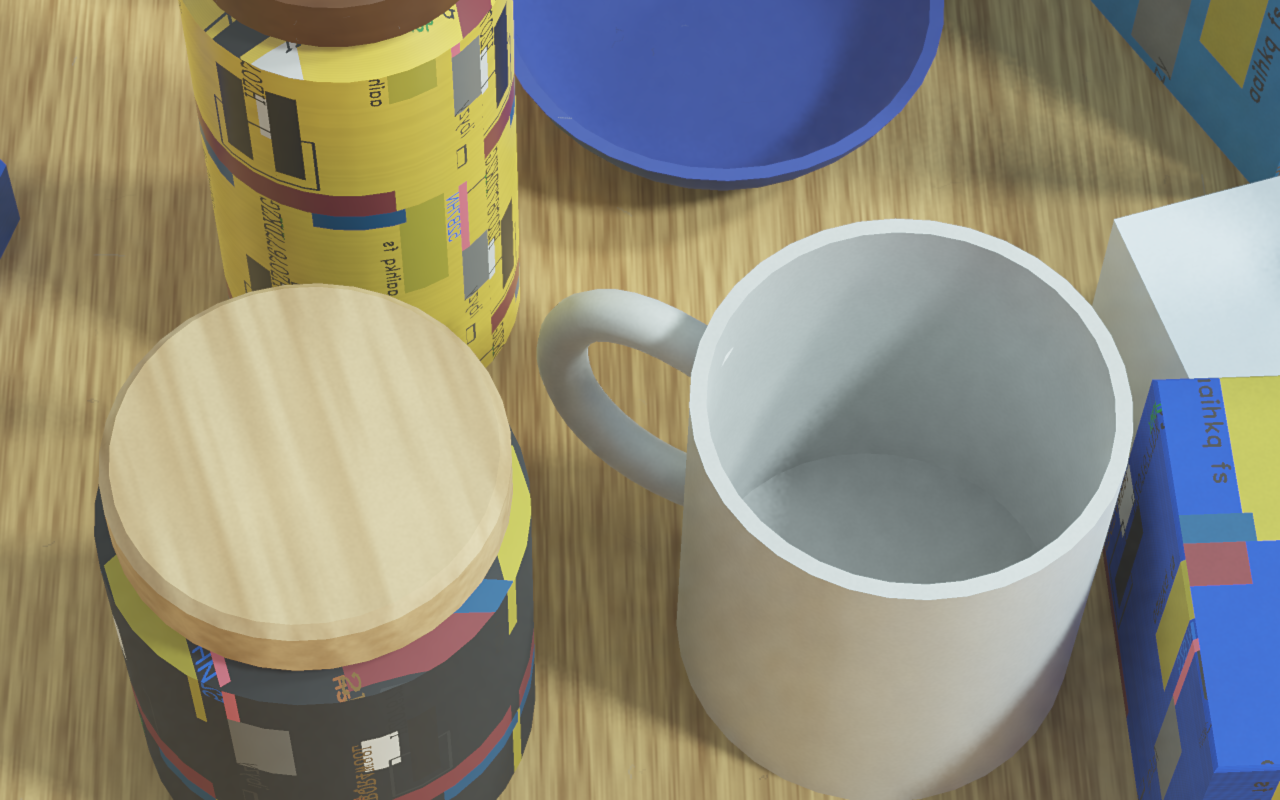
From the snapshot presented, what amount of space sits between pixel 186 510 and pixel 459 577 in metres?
0.047

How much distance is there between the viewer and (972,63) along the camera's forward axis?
0.720 meters

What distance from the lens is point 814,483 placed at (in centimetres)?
65.9

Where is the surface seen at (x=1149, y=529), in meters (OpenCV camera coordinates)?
(0.096, 0.024, 0.607)

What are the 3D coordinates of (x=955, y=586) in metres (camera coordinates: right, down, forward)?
(0.054, 0.032, 0.556)

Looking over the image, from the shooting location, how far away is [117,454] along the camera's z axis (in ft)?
1.797

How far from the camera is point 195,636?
0.541m

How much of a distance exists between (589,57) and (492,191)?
9.9 centimetres

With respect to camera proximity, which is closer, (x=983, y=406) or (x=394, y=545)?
(x=394, y=545)

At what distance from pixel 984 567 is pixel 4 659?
0.645 feet

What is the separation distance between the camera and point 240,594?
21.04 inches

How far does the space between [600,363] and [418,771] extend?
0.415 ft

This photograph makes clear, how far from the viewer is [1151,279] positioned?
2.077 feet

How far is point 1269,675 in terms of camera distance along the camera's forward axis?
567mm

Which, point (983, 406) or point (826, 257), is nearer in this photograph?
point (826, 257)

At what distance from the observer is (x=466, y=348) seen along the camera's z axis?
561 millimetres

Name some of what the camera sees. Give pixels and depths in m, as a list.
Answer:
- mug [878, 470]: 0.661 m
